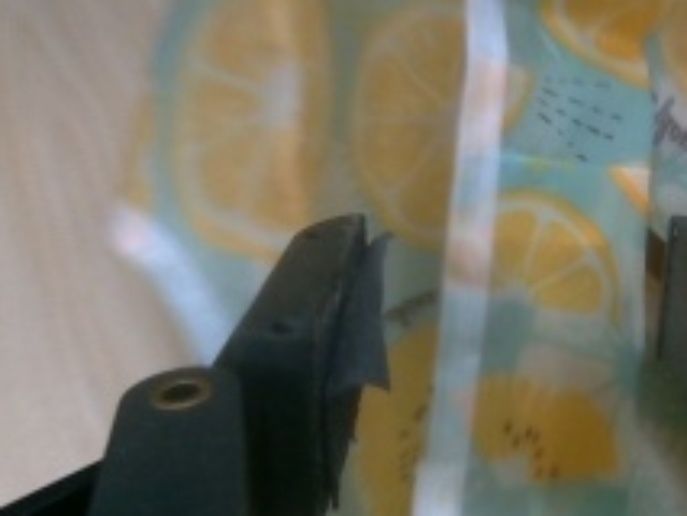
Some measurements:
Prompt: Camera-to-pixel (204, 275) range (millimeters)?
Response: 200 mm.

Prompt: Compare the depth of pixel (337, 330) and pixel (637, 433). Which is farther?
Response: Pixel (637, 433).

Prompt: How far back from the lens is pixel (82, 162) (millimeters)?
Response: 233 mm.

